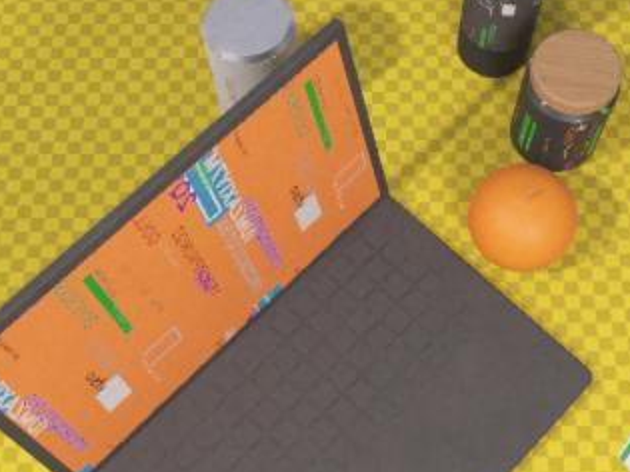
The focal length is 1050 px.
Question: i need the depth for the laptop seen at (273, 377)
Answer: 29.6 inches.

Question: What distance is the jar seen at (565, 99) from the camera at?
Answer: 28.5 inches.

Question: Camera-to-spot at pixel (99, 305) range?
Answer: 24.9 inches.

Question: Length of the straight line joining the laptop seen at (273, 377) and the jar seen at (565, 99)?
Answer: 11.2 inches.

